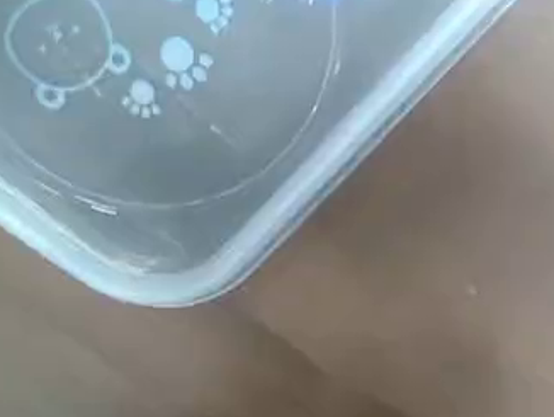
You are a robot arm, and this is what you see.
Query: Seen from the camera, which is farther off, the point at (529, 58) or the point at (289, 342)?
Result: The point at (289, 342) is more distant.
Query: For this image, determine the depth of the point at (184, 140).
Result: That's 16.3 cm.
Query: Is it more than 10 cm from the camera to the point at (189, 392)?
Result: Yes
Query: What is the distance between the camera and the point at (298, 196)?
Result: Its depth is about 16.4 cm.
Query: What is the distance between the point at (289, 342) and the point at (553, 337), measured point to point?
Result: They're about 7.2 cm apart.
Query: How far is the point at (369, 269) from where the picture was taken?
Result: Somewhere near 16.8 cm.
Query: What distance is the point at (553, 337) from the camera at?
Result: 16.8 cm from the camera.
